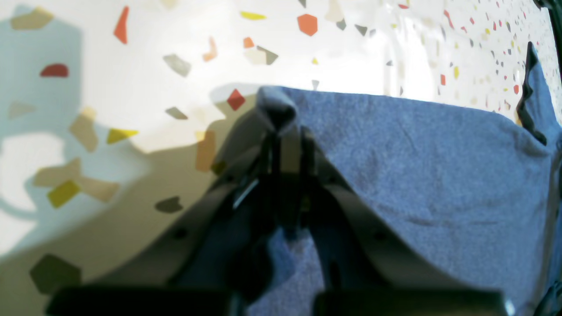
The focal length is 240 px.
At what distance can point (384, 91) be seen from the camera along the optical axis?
0.183m

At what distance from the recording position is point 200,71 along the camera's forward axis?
0.373 feet

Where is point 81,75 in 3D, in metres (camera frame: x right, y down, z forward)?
(-0.075, -0.031, 0.086)

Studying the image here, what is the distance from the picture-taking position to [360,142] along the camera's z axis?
159 millimetres

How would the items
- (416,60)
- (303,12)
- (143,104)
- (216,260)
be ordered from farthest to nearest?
(416,60) > (303,12) > (143,104) > (216,260)

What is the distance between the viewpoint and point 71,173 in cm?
8.5

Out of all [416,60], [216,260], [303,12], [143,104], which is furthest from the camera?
[416,60]

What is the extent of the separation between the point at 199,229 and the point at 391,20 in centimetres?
21.3

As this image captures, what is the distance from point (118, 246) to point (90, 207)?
18 millimetres

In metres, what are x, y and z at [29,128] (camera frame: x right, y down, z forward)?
(-0.086, -0.011, 0.079)

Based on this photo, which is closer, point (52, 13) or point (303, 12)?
point (52, 13)

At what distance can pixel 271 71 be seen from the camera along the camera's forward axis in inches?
5.38

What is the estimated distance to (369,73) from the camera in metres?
0.179

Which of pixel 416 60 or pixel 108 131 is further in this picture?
pixel 416 60

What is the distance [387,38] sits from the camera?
188 mm

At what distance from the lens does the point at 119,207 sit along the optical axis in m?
0.092

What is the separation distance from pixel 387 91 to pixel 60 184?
0.650ft

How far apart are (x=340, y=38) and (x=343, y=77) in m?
0.028

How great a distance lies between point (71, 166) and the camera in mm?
85

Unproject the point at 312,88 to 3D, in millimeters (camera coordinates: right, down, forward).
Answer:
(17, -45, 150)

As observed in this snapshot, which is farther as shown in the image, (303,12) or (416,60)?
(416,60)

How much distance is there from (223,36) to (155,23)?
3.1 centimetres

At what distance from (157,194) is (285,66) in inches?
3.86
